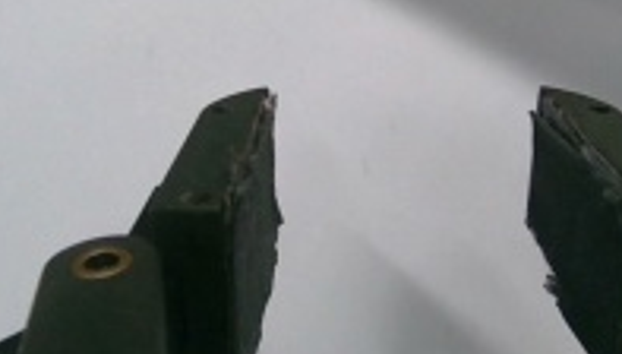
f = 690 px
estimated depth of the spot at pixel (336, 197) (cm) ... 15
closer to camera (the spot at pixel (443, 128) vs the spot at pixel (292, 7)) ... spot at pixel (443, 128)
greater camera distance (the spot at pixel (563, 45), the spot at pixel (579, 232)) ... spot at pixel (563, 45)
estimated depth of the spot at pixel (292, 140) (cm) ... 16
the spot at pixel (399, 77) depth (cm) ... 17
